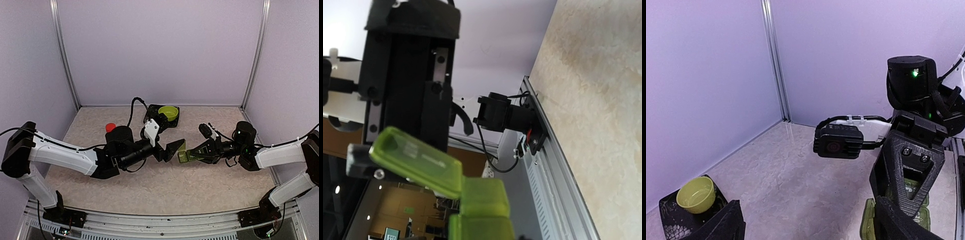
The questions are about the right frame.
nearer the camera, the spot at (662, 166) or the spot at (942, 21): the spot at (942, 21)
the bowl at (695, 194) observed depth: 41 centimeters
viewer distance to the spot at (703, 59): 52 centimeters
